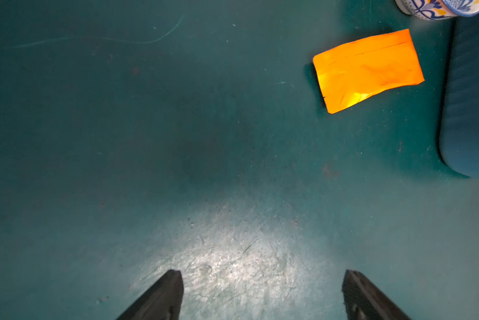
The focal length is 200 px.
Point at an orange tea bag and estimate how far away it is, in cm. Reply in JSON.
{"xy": [371, 65], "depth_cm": 19.8}
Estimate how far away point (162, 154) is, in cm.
15.4
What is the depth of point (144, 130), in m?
0.15
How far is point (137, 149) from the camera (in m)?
0.15
